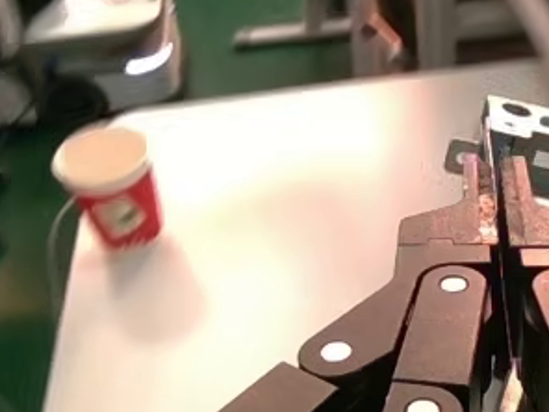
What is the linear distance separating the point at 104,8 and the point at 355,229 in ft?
5.007

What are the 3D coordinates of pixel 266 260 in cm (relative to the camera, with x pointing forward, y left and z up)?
(72.0, 0.4, -4.7)

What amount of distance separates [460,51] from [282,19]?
1.456m

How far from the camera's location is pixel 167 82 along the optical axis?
213.1cm

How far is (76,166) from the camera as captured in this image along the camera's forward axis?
2.323 ft

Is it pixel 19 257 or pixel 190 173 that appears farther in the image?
pixel 19 257

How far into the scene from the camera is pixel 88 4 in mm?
2107

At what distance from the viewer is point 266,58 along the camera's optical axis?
225.3cm

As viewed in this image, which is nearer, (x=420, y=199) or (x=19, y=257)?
(x=420, y=199)

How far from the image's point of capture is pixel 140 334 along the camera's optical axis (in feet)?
2.249

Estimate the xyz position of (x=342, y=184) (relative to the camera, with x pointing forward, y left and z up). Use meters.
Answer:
(0.774, -0.066, 0.020)

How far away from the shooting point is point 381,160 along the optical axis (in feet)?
2.583

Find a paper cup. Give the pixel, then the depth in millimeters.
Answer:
(114, 182), 688 millimeters

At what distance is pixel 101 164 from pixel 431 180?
0.290m

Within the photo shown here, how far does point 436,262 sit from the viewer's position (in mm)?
122

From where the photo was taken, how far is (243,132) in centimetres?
85.4

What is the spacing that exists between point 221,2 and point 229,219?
184.9cm
